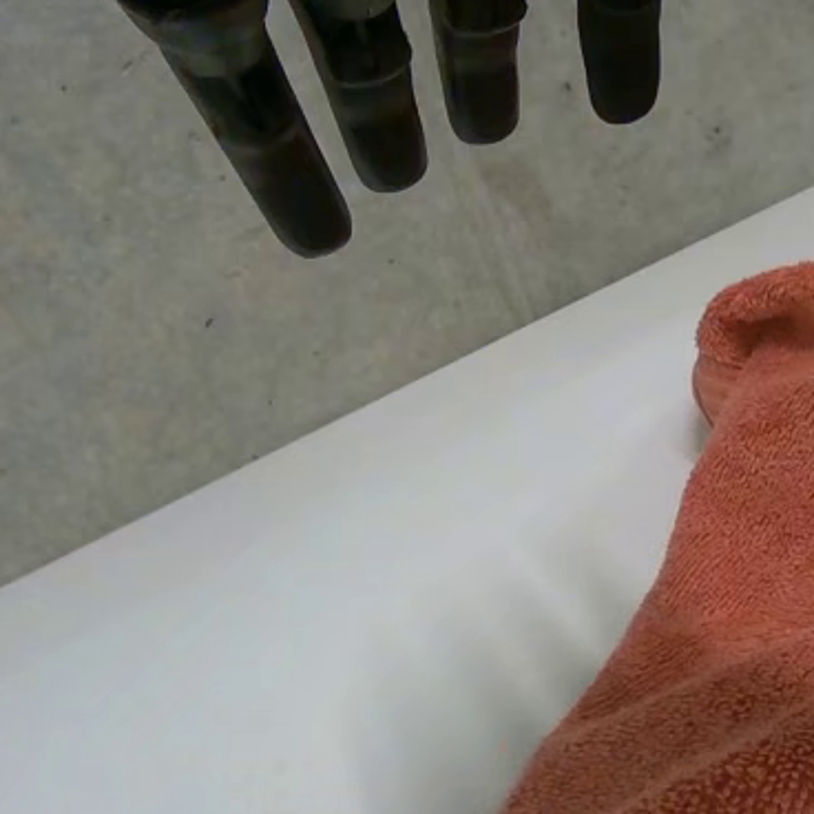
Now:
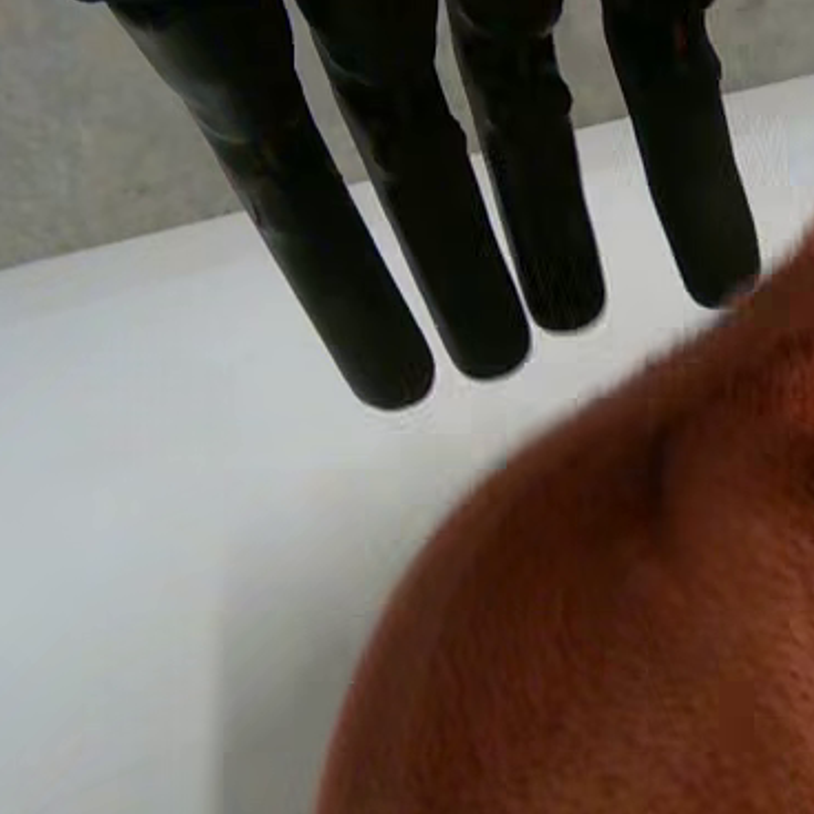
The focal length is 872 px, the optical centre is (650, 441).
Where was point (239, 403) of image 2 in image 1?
[306, 723]
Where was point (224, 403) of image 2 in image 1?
[290, 725]
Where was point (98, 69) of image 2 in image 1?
[111, 356]
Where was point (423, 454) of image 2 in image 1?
[506, 766]
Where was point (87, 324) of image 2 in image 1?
[138, 630]
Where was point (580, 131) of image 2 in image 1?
[579, 304]
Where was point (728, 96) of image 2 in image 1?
[715, 236]
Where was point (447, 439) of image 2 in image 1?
[527, 741]
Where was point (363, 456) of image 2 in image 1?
[444, 779]
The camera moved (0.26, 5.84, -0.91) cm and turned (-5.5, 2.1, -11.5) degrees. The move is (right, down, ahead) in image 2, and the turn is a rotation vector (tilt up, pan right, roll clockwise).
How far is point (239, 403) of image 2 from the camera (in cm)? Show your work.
Match in image 1: (306, 723)
Lens distortion: small
With the camera's turn undone = (306, 723) rotated by (5.5, -2.1, 11.5) degrees = (236, 561)
Parallax in y = 561 - 403 = 158 px
Pixels from centre = 561 - 441 = 120 px
Depth = (focal length · move down - pixels from centre · move ahead) / parallax = (872 · 5.84 - 120 · (-0.91)) / 158 = (5092.48 - (-109.2)) / 158 = 5201.68 / 158 = 32.9 cm
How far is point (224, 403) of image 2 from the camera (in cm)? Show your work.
Match in image 1: (290, 725)
Lens distortion: small
With the camera's turn undone = (290, 725) rotated by (5.5, -2.1, 11.5) degrees = (220, 560)
Parallax in y = 560 - 403 = 157 px
Pixels from centre = 560 - 441 = 119 px
Depth = (focal length · move down - pixels from centre · move ahead) / parallax = (872 · 5.84 - 119 · (-0.91)) / 157 = (5092.48 - (-108.29)) / 157 = 5200.77 / 157 = 33.1 cm
